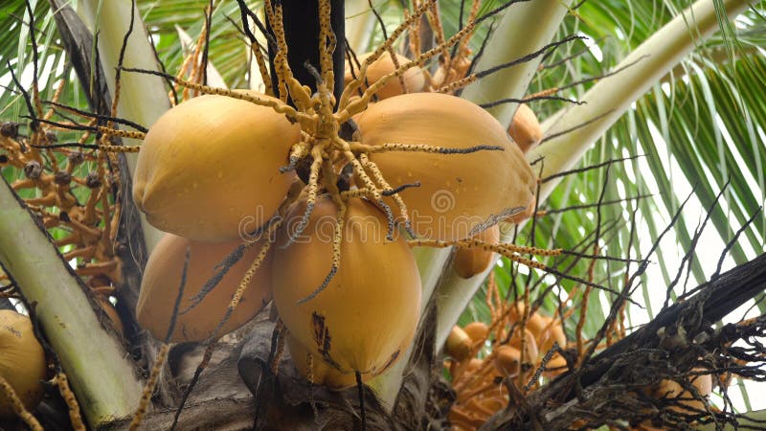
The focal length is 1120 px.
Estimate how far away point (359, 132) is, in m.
1.34
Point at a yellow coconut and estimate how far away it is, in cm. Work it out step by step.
Pixel: (352, 293)
Edge pixels: (303, 201), (381, 370)
Apparent span = √((381 - 303)² + (370 - 201)²) = 186 px
Actual span ≈ 21.5 cm
Distance = focal length × actual span / apparent span = 1120 × 21.5 / 186 = 129.5 cm
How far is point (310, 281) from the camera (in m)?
1.27
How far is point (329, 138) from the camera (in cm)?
129.6
